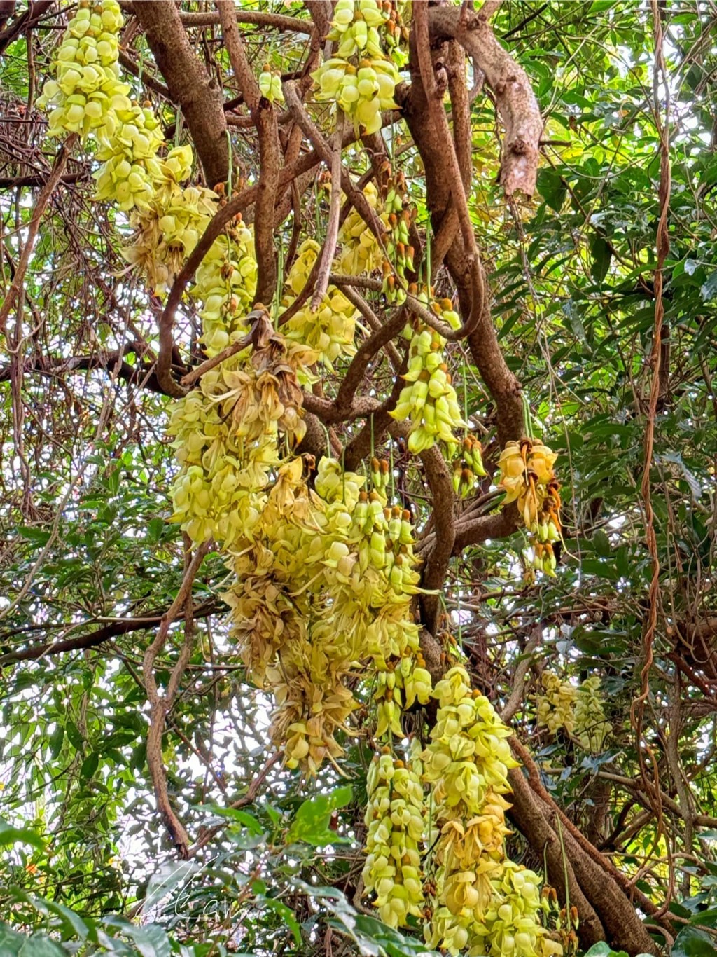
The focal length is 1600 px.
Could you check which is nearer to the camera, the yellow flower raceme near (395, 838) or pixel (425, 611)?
the yellow flower raceme near (395, 838)
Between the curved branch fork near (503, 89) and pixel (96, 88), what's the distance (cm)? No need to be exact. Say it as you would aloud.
sixty-six centimetres
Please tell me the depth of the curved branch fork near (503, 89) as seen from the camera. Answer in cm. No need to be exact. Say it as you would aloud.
two hundred forty-six centimetres
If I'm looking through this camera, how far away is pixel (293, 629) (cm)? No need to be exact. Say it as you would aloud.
two hundred sixty-three centimetres
